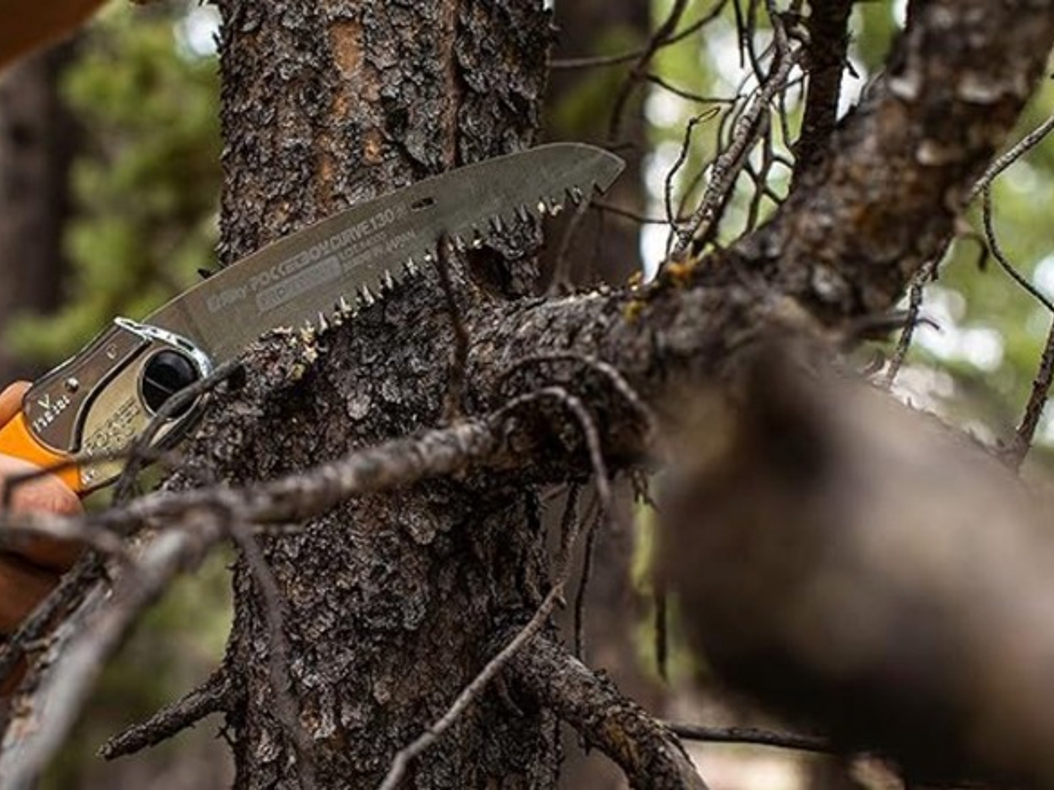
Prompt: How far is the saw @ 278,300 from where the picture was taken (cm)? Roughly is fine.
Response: 77 cm

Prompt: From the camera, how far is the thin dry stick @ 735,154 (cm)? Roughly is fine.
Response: 73 cm

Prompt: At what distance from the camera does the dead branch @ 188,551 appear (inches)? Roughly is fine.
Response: 22 in

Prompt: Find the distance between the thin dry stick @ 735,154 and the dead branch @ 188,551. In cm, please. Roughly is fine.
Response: 26 cm

